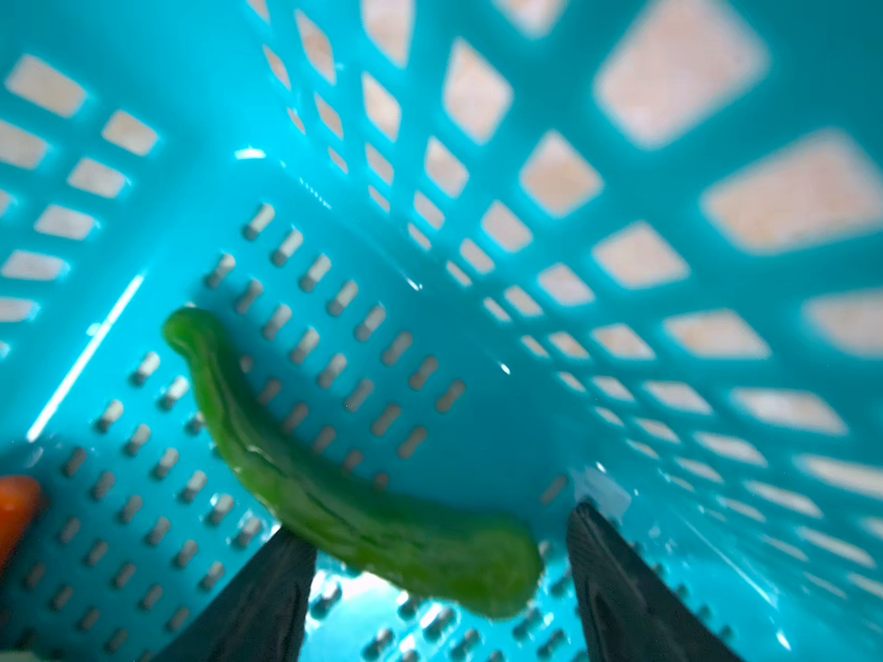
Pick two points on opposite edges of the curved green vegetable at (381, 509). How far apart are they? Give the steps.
Actual span ≈ 9.5 cm
Edges: (192, 383), (524, 605)
Apparent span = √((524 − 192)² + (605 − 383)²) = 399 px
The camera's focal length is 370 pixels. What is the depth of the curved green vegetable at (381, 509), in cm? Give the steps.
Depth = focal length × actual span / apparent span = 370 × 9.5 / 399 = 8.8 cm
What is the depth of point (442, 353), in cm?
9.7
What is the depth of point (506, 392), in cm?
9.8
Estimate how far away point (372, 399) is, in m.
0.098
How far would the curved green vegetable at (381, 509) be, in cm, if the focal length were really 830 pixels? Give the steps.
Depth = focal length × actual span / apparent span = 830 × 9.5 / 399 = 19.8 cm
